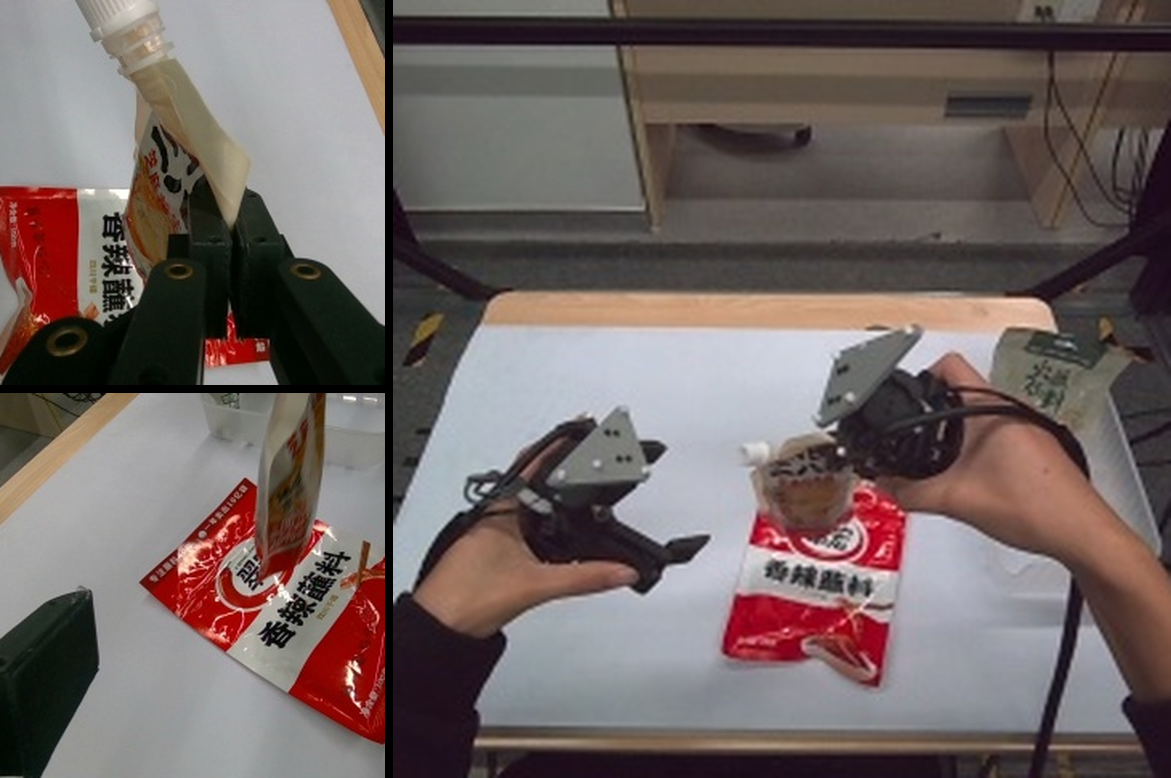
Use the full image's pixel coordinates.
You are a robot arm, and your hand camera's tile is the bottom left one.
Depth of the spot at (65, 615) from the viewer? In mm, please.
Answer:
80 mm.
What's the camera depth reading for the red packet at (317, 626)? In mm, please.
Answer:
265 mm.
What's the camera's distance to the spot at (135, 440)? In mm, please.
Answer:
466 mm.
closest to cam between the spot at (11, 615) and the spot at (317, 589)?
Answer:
The spot at (317, 589).
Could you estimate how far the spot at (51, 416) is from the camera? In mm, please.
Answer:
1504 mm.
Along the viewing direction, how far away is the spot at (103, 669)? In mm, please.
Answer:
293 mm.
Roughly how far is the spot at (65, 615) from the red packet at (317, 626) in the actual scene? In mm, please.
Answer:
225 mm.
